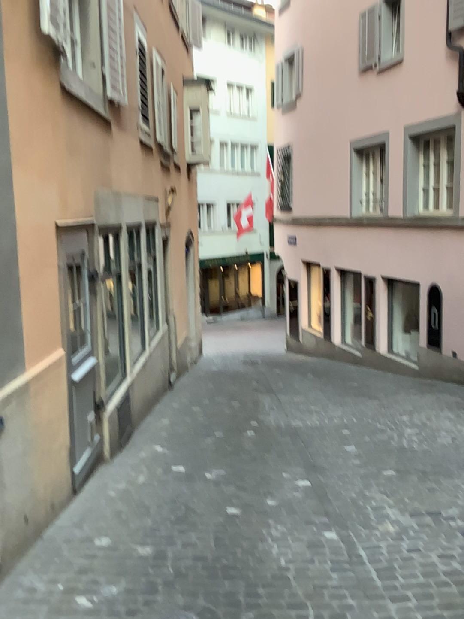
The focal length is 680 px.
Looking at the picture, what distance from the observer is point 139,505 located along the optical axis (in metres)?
4.75

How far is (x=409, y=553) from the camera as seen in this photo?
3.92 metres

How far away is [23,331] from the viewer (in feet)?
13.1

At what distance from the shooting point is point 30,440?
4.09 meters

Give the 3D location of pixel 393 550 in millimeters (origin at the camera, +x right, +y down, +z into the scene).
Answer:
(939, 1397, 3977)

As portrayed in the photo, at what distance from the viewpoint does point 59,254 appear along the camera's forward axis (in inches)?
191

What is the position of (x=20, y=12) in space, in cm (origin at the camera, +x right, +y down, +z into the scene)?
(-127, -178, 410)

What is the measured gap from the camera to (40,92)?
4383 millimetres

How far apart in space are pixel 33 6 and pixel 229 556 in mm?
3561

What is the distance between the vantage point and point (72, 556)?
3866mm

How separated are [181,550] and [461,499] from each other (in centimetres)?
207

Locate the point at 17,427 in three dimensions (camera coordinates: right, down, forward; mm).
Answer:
(-1230, 679, 3898)

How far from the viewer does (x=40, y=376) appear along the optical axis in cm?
427

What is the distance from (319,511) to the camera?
4.65 m

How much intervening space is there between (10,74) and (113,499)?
2.91m

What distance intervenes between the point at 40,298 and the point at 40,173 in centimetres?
80
